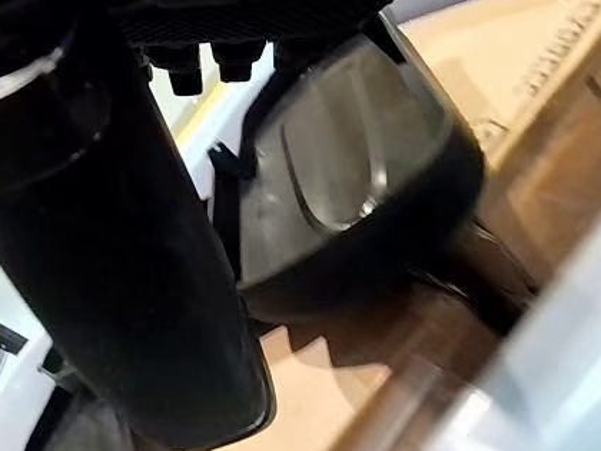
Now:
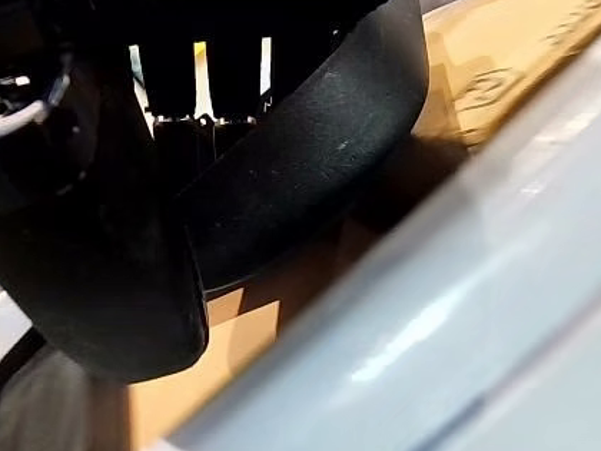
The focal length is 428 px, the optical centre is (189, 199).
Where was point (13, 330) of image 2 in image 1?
[30, 404]
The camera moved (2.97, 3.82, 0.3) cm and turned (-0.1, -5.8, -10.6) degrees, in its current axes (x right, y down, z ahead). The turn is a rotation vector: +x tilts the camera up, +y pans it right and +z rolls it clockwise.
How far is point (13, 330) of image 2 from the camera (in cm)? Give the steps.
Same point in image 1: (30, 404)
Lens distortion: small
Corrected for the turn = (30, 404) rotated by (0.1, 5.8, 10.6) degrees = (44, 368)
Shift in y = 368 - 330 = 38 px
Pixels from centre = 368 - 199 = 169 px
Depth = (focal length * move down - pixels from centre * move ahead) / shift = (428 * 3.82 - 169 * 0.3) / 38 = (1634.96 - 50.7) / 38 = 1584.26 / 38 = 41.7 cm
